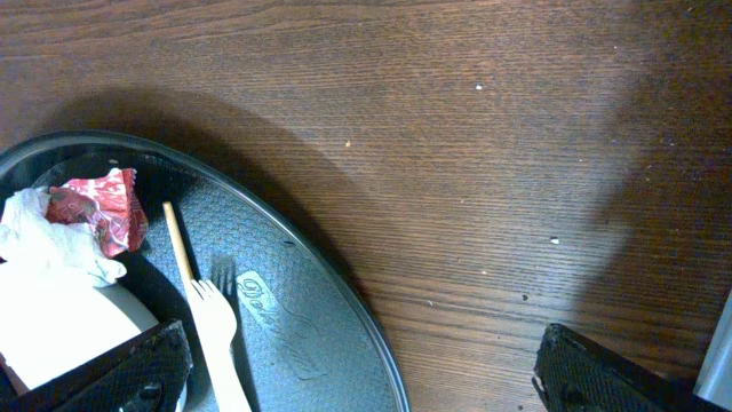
Question: In the photo, does the white tissue located at (47, 250) appear to the left of the hand?
A. No
B. Yes
Answer: B.

Question: How far is the white tissue located at (47, 250) beyond where the jaws currently end, along the gripper axis?
A. 6.4 centimetres
B. 13.2 centimetres
C. 3.1 centimetres
Answer: B.

